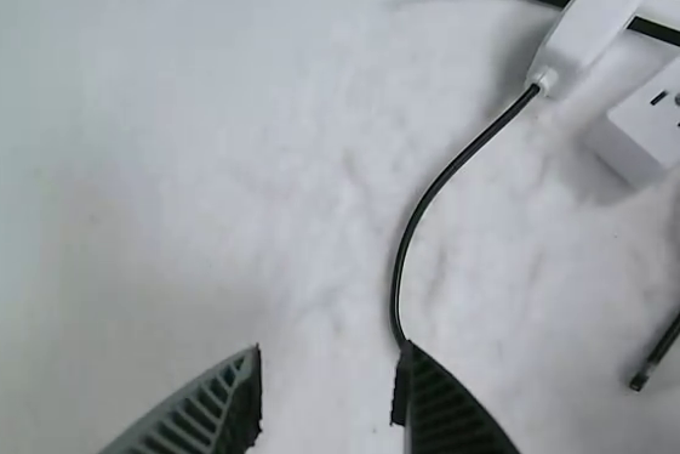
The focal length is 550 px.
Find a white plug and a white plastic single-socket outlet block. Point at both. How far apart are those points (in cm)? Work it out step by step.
White plug: at (603, 7), depth ~ 19.5 cm
White plastic single-socket outlet block: at (635, 137), depth ~ 18.8 cm
Offset across the image ~ 4.9 cm
Depth offset = 19.5 - 18.8 = 0.7 cm
Total distance = sqrt(offset across the image**2 + depth offset**2) = sqrt(4.9**2 + 0.7**2) = 4.9 cm
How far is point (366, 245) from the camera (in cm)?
21.1
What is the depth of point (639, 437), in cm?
17.7
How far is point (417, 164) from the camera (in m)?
0.219
